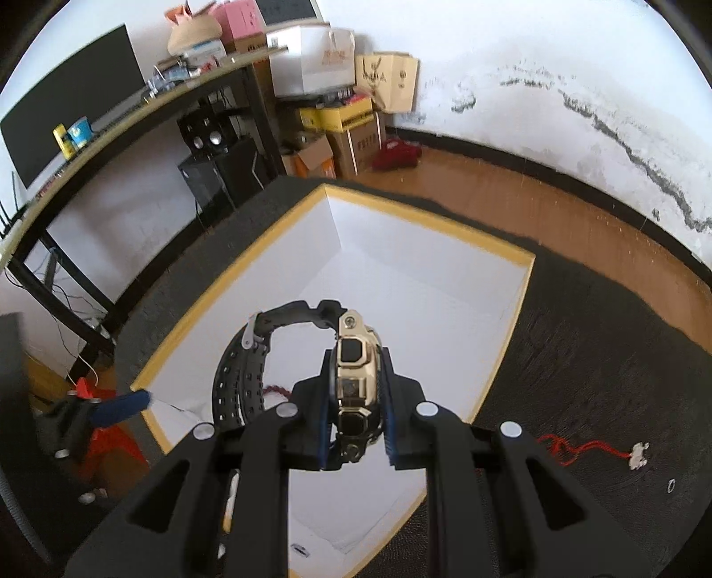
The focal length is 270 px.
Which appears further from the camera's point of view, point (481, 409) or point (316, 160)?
point (316, 160)

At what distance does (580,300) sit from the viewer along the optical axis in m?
0.274

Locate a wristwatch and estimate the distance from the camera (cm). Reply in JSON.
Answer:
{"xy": [356, 378], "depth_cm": 9.1}

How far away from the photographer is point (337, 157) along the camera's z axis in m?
1.189

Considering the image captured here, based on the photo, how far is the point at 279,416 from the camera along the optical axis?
0.075 metres

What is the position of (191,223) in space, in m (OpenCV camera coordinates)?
(-0.832, -0.339, 1.162)

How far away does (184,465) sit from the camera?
5.2 centimetres

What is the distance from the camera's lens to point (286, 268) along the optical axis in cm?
30.1

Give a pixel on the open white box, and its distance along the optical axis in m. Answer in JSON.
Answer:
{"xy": [445, 285], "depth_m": 0.294}

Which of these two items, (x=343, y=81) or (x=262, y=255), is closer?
(x=262, y=255)

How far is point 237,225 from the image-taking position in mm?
465

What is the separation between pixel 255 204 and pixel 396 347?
398 mm

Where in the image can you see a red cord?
(574, 449)

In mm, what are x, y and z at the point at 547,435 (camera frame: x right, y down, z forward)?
(192, 145, 196)

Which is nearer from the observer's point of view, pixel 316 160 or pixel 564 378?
pixel 564 378

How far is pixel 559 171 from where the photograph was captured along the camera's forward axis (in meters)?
1.008

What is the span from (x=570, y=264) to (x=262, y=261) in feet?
1.355

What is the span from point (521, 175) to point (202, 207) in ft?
5.412

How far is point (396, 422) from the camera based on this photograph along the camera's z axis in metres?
0.076

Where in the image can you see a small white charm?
(639,454)

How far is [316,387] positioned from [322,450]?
0.029m
